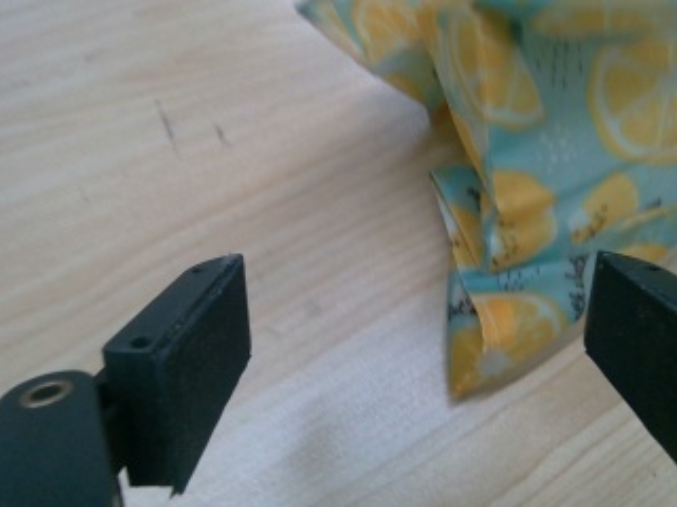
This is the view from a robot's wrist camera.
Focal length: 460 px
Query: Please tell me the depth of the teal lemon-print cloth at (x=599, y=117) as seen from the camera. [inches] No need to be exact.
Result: About 5 in
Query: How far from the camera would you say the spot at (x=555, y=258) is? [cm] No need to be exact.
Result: About 15 cm
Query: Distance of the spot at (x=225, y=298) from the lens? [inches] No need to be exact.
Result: About 3 in
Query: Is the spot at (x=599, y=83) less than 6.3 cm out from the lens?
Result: No
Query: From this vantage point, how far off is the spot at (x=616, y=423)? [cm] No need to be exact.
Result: About 14 cm
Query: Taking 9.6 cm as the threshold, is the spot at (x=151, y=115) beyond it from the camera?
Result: Yes
